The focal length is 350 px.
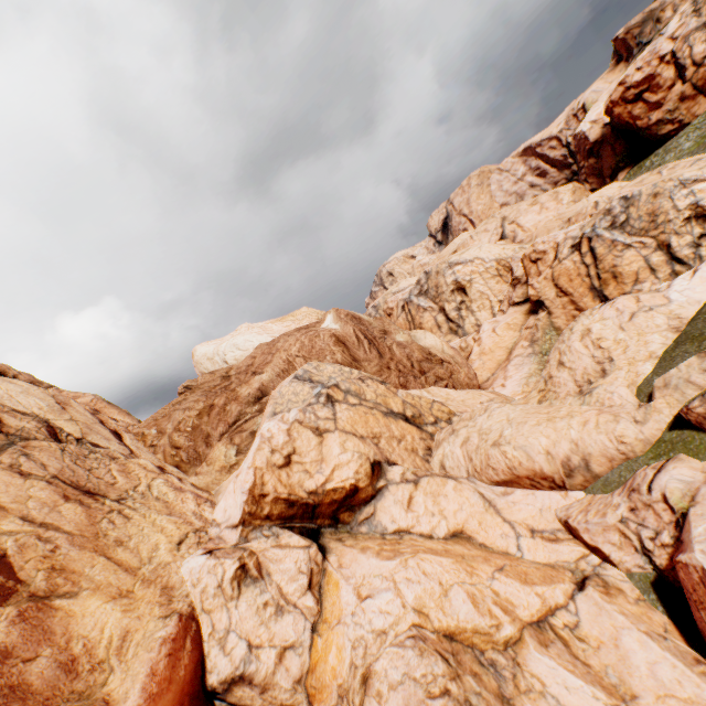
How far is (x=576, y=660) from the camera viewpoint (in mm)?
6930

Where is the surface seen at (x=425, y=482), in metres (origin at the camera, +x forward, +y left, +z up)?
(11.80, -2.42, -4.33)

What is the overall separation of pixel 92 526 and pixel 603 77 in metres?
98.8

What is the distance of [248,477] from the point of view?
11.3 m

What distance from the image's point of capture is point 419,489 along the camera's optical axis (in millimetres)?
11695

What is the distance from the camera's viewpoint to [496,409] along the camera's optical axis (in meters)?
13.3

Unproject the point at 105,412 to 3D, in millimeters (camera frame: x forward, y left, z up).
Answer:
(21500, 15084, -3595)

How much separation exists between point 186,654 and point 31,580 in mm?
4028

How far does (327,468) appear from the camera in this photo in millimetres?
12008

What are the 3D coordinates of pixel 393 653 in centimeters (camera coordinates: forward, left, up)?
(747, -85, -636)

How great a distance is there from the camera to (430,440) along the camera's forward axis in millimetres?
15211

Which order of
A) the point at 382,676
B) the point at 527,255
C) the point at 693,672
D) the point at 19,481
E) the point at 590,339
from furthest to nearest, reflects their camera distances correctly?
the point at 527,255
the point at 590,339
the point at 19,481
the point at 382,676
the point at 693,672

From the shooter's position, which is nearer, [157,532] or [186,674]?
[186,674]

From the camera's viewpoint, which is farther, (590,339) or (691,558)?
(590,339)

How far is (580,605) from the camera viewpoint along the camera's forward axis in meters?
7.75

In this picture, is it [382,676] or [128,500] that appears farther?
[128,500]

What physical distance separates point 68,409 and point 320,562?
14.9 meters

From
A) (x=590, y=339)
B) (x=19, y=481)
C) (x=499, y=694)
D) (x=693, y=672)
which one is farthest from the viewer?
(x=590, y=339)

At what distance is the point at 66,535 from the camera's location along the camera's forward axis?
948cm

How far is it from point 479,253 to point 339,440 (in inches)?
1623

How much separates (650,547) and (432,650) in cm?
515

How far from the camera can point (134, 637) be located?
830cm

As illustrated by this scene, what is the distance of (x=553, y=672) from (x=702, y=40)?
70129 millimetres
